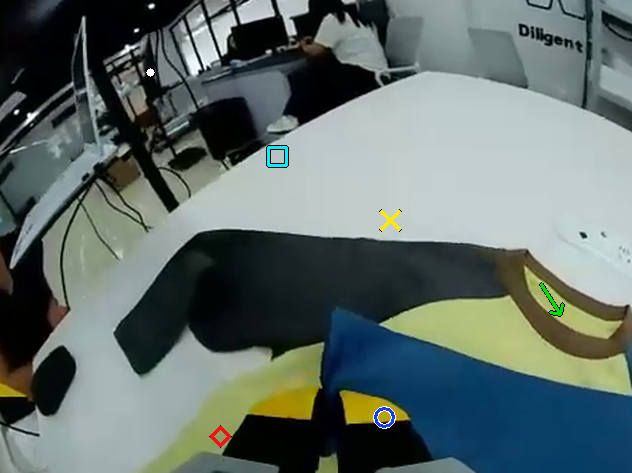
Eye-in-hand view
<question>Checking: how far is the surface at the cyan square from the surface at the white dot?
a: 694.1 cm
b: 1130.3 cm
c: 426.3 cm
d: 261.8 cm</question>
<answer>d</answer>
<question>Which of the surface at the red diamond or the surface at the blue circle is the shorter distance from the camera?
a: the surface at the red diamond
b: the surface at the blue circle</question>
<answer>b</answer>
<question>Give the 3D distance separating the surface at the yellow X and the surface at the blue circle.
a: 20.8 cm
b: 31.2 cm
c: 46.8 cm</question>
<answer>a</answer>
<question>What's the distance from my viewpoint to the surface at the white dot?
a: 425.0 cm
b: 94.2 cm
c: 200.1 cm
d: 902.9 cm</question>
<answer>c</answer>
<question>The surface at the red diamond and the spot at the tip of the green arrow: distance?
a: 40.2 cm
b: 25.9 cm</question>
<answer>b</answer>
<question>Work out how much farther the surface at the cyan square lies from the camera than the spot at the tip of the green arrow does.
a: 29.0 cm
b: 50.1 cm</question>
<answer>a</answer>
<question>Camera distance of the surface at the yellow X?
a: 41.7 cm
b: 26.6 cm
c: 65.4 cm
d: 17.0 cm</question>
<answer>b</answer>
